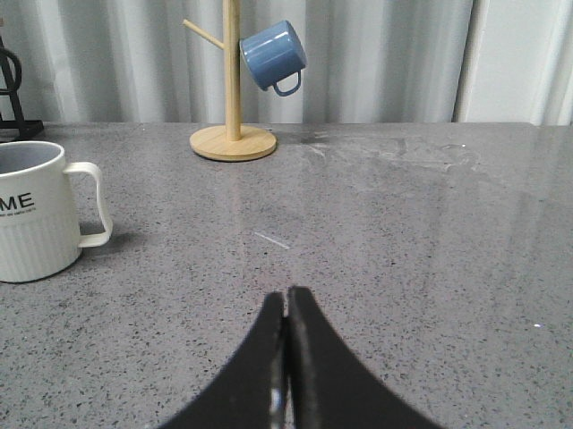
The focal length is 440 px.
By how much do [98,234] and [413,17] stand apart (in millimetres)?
594

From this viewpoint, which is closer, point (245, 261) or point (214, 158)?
point (245, 261)

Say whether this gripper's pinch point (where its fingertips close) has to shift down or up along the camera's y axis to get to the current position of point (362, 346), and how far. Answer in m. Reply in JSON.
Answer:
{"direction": "down", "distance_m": 0.062}

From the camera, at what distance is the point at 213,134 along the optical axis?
26.00 inches

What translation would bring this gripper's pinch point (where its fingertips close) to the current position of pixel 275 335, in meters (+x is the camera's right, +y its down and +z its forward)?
(-0.004, -0.005, -0.028)

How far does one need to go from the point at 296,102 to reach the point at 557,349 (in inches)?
22.66

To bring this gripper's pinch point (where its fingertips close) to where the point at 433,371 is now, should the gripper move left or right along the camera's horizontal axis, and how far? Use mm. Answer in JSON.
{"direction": "right", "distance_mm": 88}

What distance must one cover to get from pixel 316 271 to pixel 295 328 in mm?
278

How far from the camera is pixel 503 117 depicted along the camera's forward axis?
2.541ft

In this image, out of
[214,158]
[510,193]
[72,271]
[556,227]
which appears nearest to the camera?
[72,271]

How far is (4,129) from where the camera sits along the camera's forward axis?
69.9cm

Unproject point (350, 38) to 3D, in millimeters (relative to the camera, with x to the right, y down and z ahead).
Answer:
(100, -276, 730)

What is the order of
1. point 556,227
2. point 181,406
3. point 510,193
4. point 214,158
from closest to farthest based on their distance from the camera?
1. point 181,406
2. point 556,227
3. point 510,193
4. point 214,158

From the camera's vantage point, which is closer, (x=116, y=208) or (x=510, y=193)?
(x=116, y=208)

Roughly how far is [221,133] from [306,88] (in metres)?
0.19

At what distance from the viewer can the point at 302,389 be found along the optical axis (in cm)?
7.9

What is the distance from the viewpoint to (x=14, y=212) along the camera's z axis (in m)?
0.32

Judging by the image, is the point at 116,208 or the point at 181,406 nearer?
the point at 181,406

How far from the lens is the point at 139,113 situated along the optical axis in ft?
2.54

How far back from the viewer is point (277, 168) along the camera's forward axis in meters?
0.58

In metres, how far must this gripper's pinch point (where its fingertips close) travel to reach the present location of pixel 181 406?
0.17

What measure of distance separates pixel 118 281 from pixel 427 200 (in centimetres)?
33.0

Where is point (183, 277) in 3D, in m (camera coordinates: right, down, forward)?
(-0.087, 0.059, 0.359)

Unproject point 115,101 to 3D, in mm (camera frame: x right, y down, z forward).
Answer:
(-308, -184, 780)

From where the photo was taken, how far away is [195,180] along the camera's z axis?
1.777ft

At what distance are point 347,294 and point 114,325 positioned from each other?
17.1cm

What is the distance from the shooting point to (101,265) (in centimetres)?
37.5
